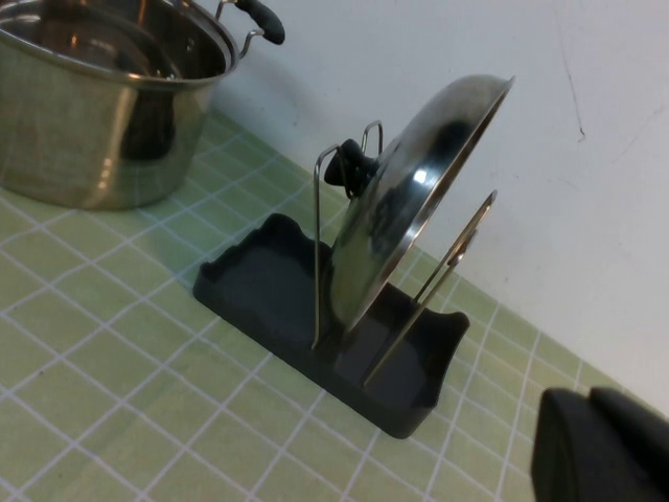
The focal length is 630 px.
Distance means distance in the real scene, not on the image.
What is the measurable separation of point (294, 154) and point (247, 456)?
424mm

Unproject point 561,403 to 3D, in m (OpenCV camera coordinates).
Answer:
(0.039, 0.023, 0.108)

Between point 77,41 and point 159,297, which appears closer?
point 159,297

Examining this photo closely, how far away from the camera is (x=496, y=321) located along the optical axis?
65.7 cm

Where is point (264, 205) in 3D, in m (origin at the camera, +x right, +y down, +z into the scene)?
(-0.068, -0.059, 0.635)

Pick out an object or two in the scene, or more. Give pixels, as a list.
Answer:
- rack (315, 315)

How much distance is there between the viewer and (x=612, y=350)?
0.658 metres

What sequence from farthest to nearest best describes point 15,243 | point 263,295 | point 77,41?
point 77,41 > point 263,295 > point 15,243

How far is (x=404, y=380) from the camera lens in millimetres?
525

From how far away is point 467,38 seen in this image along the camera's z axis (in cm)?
60.6

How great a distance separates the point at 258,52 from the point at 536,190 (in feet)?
1.115

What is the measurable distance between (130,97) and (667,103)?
0.442 meters

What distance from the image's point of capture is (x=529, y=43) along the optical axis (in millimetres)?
581

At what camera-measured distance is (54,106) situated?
17.31 inches

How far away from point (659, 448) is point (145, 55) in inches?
24.69

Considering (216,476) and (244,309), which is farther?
(244,309)

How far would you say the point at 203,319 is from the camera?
1.568ft

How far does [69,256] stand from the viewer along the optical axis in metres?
0.468
